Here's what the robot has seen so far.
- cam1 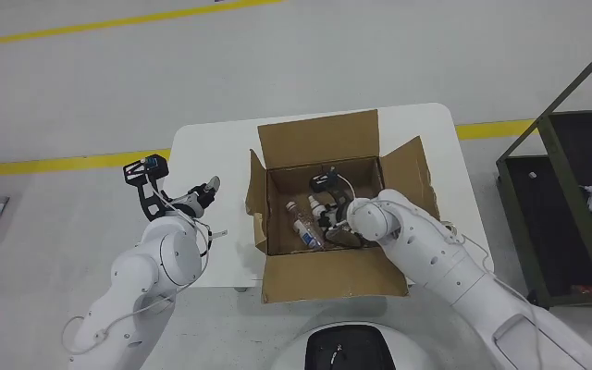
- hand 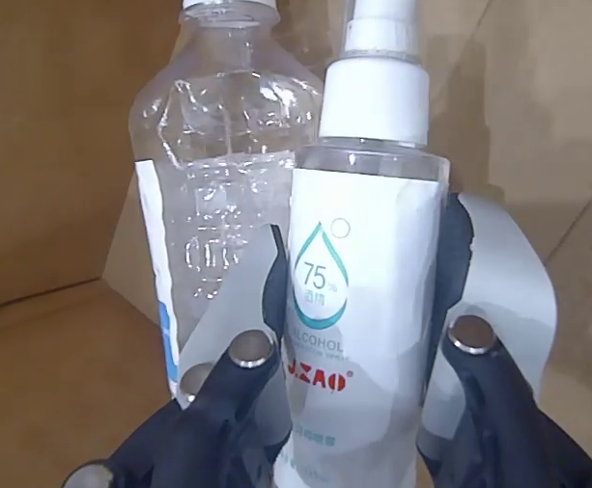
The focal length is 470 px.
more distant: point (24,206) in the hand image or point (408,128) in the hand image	Point (24,206) in the hand image.
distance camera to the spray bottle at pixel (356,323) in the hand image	10.3 cm.
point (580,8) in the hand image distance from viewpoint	12.7 cm.
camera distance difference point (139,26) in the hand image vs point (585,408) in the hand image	3.8 cm.
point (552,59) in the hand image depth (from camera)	13.3 cm.
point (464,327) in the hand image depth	8.3 cm.
